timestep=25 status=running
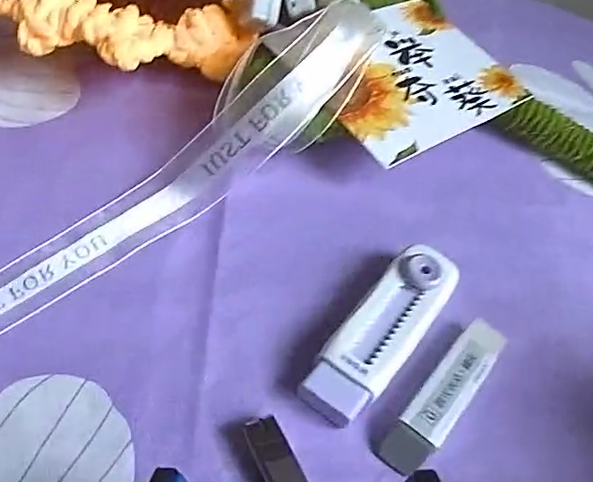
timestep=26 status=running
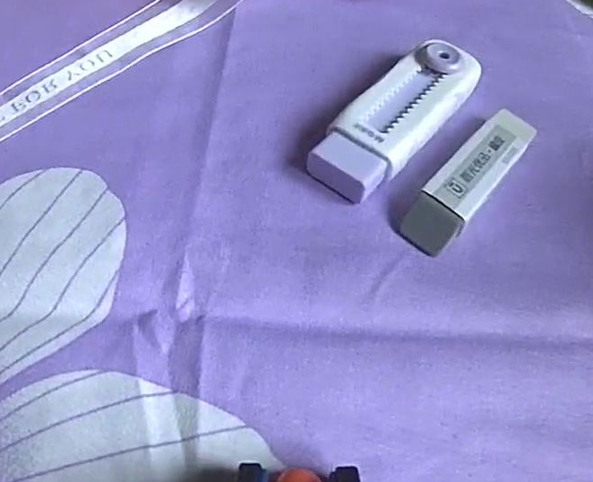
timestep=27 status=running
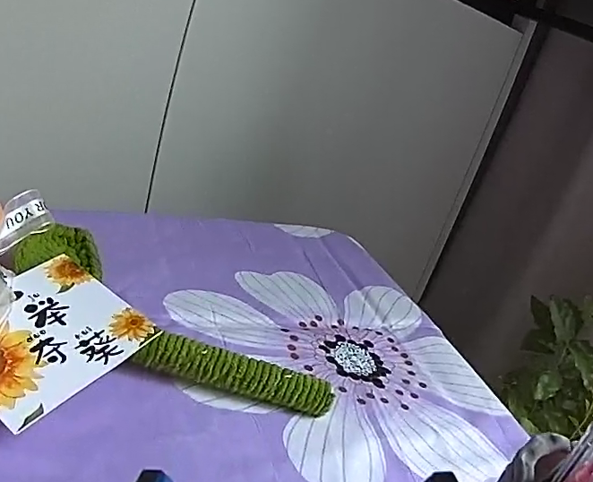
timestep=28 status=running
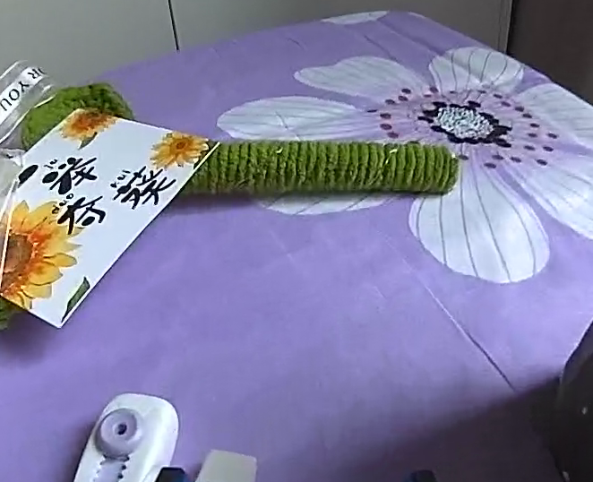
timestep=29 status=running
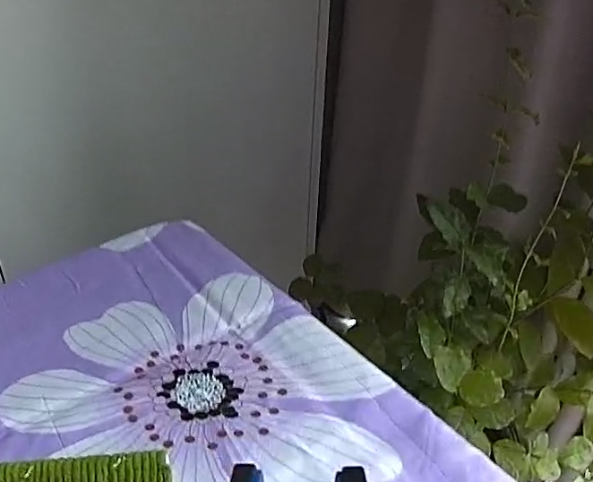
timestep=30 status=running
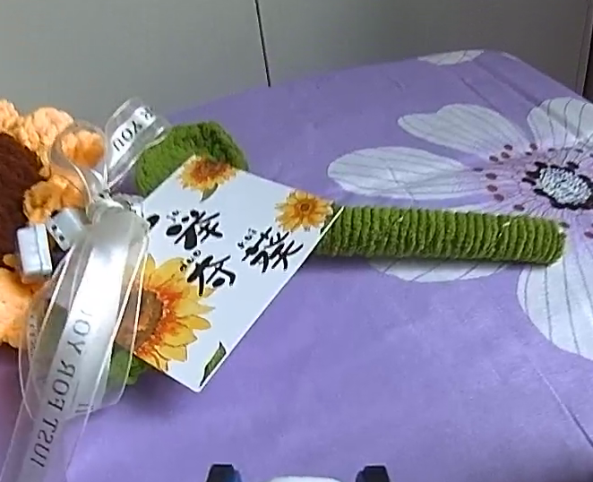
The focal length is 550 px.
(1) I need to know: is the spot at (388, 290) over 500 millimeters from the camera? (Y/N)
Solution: N
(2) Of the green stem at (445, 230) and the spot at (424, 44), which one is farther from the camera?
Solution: the spot at (424, 44)
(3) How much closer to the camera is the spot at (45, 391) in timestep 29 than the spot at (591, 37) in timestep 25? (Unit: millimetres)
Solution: 77 millimeters
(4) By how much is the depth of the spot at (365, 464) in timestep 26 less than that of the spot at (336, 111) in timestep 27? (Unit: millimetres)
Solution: 641 millimeters
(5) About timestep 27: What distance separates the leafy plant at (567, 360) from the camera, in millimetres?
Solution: 569 millimeters
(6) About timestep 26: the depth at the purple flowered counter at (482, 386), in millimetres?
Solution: 134 millimeters
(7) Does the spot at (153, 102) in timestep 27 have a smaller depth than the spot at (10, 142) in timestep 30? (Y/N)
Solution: N
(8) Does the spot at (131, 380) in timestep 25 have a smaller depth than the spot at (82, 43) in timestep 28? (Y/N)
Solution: Y
